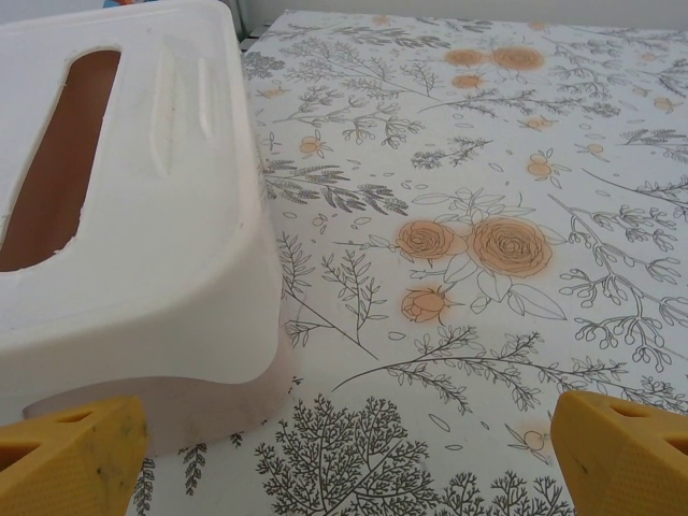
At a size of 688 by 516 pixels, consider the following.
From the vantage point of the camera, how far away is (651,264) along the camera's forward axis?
0.20 metres

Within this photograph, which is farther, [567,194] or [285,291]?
[567,194]

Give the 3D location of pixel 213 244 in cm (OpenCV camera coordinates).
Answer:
(-3.1, -0.3, 10.3)

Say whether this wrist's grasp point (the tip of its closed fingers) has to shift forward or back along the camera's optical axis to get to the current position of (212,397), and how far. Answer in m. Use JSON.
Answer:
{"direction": "forward", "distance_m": 0.033}

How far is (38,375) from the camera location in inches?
3.69

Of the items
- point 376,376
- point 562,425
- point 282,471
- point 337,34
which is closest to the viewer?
point 562,425

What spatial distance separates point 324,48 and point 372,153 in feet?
0.52

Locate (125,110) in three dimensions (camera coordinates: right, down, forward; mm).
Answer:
(-77, -53, 150)

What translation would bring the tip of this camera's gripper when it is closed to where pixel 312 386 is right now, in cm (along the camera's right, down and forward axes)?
(-1.3, 1.7, 7.7)

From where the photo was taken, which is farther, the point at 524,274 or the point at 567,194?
the point at 567,194

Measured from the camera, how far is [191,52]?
17.5 cm

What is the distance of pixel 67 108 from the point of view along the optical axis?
0.549ft

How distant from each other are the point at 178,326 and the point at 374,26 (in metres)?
0.38

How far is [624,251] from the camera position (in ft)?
0.67

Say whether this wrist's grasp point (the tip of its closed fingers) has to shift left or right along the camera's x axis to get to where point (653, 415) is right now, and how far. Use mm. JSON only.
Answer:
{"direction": "right", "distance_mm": 55}

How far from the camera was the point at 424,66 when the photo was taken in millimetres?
335

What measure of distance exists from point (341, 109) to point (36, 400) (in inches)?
10.10

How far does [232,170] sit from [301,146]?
164 mm

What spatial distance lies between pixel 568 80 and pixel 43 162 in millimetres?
332

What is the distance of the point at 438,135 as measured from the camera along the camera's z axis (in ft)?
0.90

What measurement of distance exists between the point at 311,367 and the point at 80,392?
90 millimetres

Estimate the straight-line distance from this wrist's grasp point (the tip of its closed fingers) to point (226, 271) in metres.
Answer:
0.04

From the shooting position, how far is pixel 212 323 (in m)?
0.10

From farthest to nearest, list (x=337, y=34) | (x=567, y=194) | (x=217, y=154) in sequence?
(x=337, y=34) > (x=567, y=194) > (x=217, y=154)

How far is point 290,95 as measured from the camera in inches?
12.59

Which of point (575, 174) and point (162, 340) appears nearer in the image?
point (162, 340)

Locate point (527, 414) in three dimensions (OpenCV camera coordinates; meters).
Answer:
(0.070, 0.058, 0.157)
